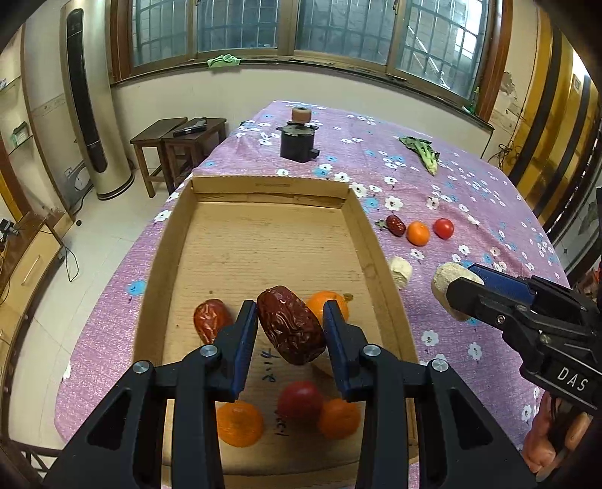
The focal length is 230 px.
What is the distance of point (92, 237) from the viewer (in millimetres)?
1169

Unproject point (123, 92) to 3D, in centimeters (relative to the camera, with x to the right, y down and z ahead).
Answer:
(-128.7, -119.6, 114.5)

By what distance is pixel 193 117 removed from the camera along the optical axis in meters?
1.317

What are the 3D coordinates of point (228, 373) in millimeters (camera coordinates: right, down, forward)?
(-21, 44, 70)

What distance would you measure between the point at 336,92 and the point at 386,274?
4.196 ft

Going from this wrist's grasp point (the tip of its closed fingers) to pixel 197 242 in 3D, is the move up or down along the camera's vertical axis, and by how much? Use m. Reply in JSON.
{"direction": "up", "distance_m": 0.040}

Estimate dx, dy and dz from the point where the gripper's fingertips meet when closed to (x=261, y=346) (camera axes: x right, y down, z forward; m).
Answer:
(-0.022, 0.045, 0.044)

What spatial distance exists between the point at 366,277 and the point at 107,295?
0.912ft

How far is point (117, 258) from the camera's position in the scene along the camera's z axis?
1.098 metres

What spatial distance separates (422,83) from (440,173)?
1.094m

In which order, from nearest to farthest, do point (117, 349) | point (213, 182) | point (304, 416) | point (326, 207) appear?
point (304, 416) < point (117, 349) < point (213, 182) < point (326, 207)

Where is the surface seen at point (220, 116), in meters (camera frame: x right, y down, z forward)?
(-0.450, -0.852, 1.301)

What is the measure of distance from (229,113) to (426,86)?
1.271 m

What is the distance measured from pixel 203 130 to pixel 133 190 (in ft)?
2.817

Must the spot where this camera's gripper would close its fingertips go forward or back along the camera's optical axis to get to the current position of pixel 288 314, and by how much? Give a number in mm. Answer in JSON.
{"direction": "back", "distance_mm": 23}

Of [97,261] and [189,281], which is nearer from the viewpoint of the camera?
[189,281]

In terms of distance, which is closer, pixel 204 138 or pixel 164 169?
pixel 204 138

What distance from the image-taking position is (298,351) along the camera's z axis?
10.3cm

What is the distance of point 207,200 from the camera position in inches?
11.02

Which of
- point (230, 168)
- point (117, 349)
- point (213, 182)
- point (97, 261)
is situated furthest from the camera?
point (97, 261)

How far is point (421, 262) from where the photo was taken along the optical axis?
25.9cm

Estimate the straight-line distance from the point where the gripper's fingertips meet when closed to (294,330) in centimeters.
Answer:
2.8

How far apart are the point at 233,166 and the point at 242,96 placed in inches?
46.26

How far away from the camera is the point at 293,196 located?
11.48 inches

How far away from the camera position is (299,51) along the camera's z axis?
1028 millimetres

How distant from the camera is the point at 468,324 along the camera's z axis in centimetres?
20.2

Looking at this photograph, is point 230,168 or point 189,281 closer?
point 189,281
